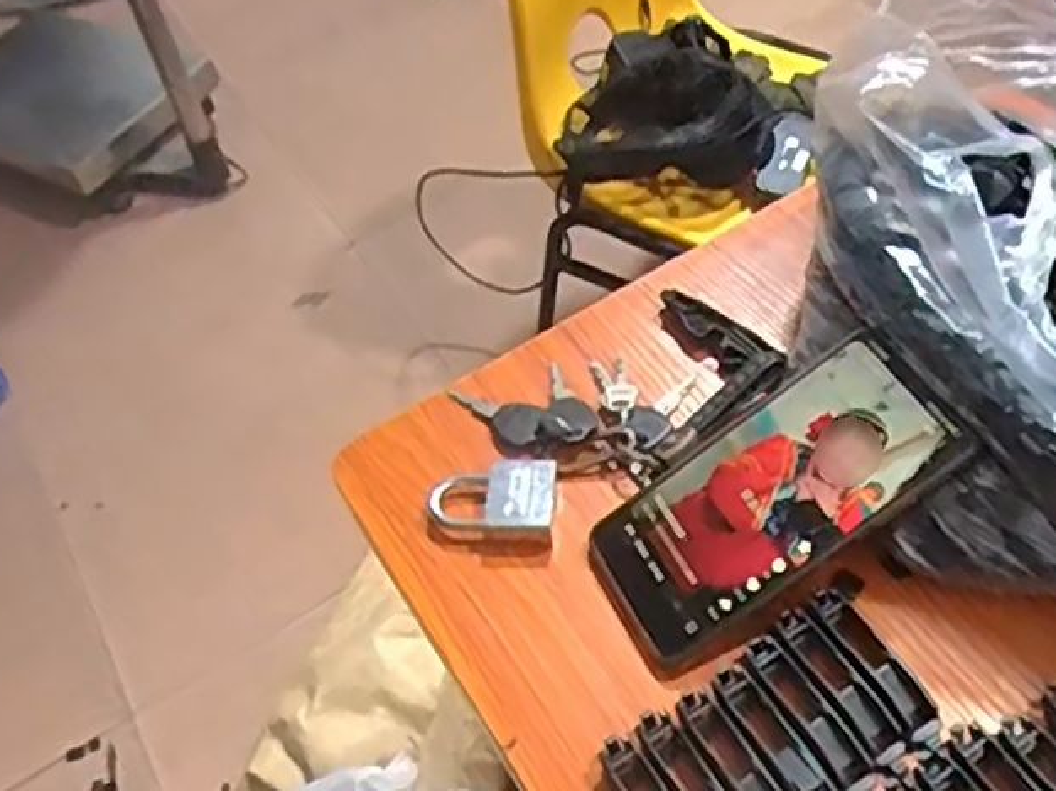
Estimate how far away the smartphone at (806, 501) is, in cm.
45.4
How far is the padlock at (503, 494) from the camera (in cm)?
48.8
